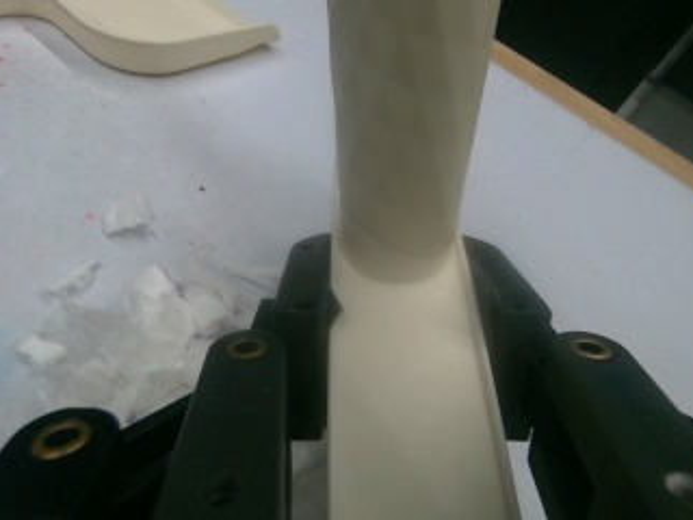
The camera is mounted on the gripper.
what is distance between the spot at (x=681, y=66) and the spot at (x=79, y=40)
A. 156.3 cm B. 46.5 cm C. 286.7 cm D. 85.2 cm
A
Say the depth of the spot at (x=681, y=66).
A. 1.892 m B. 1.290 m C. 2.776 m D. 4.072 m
B
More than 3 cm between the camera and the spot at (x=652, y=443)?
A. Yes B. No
A
